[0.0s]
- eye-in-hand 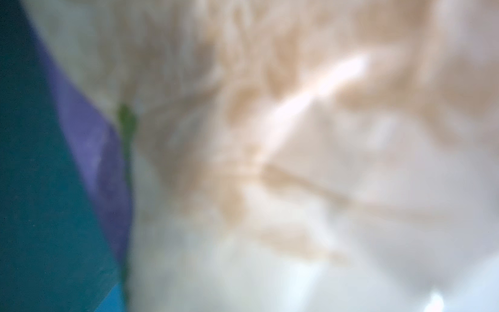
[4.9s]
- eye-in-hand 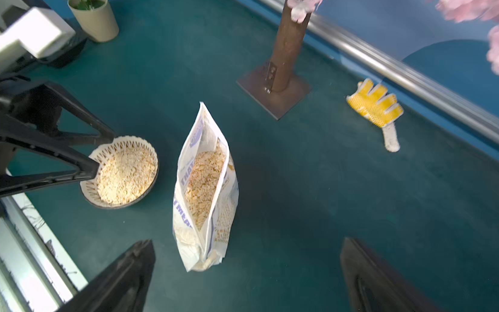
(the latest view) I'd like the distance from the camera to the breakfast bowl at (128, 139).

14 inches.

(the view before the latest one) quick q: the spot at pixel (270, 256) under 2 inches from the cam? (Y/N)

N.

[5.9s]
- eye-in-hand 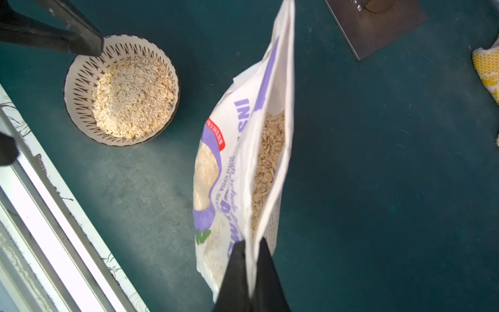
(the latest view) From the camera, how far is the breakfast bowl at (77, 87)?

8 inches.

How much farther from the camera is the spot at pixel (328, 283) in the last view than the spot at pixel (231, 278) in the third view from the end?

9 inches.

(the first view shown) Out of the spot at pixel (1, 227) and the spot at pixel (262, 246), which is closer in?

The spot at pixel (262, 246).

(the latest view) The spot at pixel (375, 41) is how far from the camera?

12 inches.

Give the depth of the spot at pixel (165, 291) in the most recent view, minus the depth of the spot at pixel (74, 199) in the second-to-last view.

-3 inches.

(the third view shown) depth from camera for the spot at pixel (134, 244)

10 inches.

